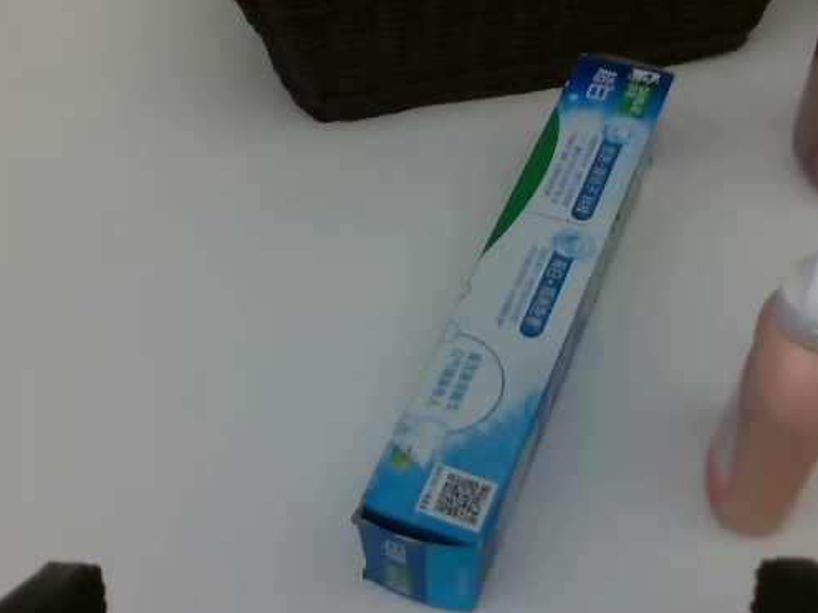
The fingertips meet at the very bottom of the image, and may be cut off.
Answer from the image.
(1) Would the gripper have to move left or right to meet the pink bottle seen at <802, 375>? Reply in plain English.
Solution: Right.
(2) The gripper must shift which way to line up with the dark basket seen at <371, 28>, left or right? Reply in plain English.
Solution: I'm going with left.
(3) distance left right from fingers to the toothpaste box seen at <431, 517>? Reply in plain English.
Solution: Approximately 0.6 cm to the right.
(4) For the hand to aim right at the dark basket, up or down according to its camera? Reply in plain English.
Solution: Nudge it up.
(5) Quick check: fingertips to the dark basket, along the approach axis, how far? Reply in plain English.
Solution: Close to 36.6 cm.
(6) Tell me whether the jaws would still fall short of the toothpaste box once pushed 8 cm along their axis.
Solution: yes
(7) Find the depth of the pink bottle seen at <802, 375>. Reply in plain English.
Solution: The pink bottle seen at <802, 375> sits about 29.4 cm away.
